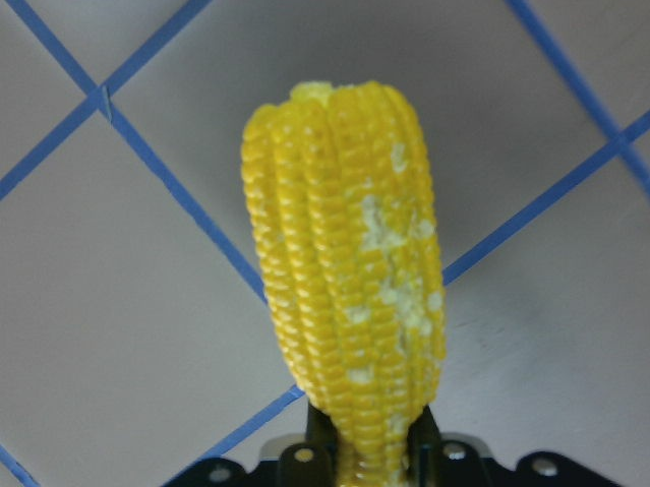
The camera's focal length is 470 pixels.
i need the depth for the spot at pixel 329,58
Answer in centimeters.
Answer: 28.9
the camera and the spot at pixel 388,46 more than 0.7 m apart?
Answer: Nope
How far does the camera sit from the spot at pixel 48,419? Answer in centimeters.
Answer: 33.7
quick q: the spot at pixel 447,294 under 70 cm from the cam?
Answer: Yep
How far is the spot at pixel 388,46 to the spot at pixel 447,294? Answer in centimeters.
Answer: 16.1
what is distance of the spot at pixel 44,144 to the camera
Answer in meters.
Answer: 0.304
